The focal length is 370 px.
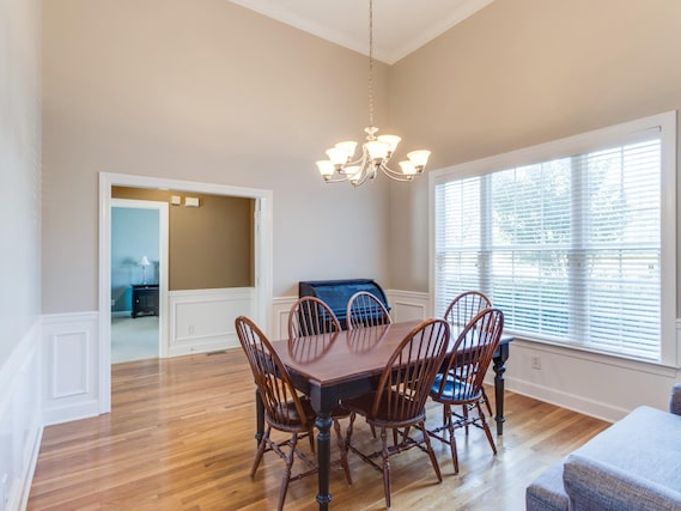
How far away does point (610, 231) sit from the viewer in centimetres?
304

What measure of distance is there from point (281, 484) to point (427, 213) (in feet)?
11.2

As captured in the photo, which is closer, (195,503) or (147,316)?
(195,503)

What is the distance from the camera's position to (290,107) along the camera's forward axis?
4.39m

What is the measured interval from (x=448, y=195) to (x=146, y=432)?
3.76 m

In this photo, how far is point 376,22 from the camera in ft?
14.3

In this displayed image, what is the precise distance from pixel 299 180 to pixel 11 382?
3293 mm

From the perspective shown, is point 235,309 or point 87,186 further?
point 235,309

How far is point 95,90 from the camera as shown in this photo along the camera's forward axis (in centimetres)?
325

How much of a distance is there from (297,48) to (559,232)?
352cm

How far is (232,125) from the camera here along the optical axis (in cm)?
399

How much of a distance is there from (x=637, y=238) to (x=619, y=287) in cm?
41

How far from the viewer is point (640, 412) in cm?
203

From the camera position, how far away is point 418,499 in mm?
2059

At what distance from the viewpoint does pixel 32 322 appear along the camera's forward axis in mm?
2564

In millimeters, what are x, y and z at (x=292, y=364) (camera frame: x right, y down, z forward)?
(-265, 601, 2066)

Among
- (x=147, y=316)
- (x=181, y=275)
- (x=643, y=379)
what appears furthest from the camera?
(x=147, y=316)

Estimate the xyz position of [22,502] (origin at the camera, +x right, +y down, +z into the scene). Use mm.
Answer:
(-1692, 1310, 1985)

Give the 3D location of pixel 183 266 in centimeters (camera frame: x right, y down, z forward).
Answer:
(-219, 15, 522)

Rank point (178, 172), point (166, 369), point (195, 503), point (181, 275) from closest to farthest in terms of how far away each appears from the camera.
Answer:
point (195, 503) < point (178, 172) < point (166, 369) < point (181, 275)

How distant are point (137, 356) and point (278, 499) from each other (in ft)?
12.4

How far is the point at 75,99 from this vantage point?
3.16 m

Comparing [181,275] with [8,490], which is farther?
[181,275]
